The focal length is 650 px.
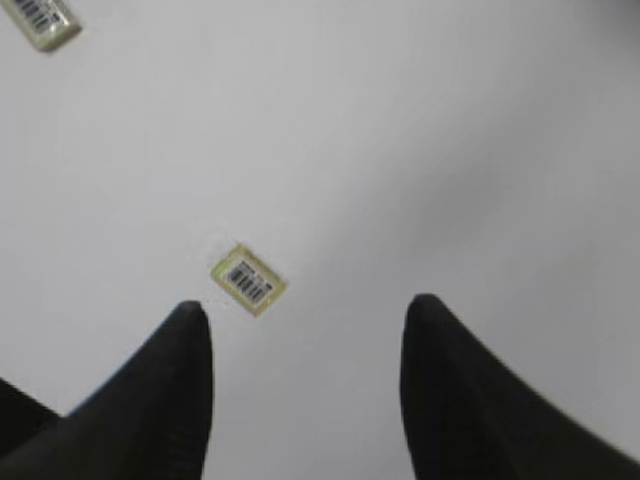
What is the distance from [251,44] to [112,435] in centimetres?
25.8

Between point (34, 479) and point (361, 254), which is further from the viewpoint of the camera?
point (361, 254)

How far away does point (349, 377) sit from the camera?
0.350 metres

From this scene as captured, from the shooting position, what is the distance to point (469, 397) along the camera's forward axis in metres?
0.086

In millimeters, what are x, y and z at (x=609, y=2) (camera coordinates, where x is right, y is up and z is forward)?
(139, 114, 312)

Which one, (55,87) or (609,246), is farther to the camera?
(609,246)

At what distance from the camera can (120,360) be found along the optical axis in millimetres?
341

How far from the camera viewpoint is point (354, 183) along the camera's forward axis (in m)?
0.327

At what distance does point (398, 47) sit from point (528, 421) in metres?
0.259

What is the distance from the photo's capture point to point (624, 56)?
12.56 inches

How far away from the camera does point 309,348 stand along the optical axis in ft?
1.133

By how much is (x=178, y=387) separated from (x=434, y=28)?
260mm

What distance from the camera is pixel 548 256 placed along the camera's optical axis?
34.1 centimetres

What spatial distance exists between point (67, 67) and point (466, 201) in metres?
0.204

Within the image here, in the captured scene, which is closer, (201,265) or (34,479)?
(34,479)

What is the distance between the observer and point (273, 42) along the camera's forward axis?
12.15 inches

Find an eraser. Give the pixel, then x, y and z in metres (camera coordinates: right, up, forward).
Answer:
[247, 278], at (-0.036, -0.019, 0.324)

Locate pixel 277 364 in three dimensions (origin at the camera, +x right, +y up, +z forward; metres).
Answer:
(-0.022, -0.065, 0.347)
